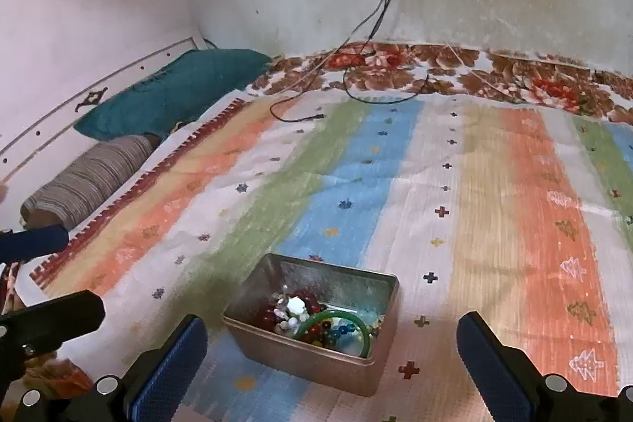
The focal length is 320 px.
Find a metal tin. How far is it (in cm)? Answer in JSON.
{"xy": [370, 290], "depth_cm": 30.4}
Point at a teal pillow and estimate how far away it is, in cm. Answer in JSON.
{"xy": [186, 86], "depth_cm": 84.9}
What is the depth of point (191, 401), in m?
0.255
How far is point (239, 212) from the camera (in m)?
0.487
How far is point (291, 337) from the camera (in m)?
0.310
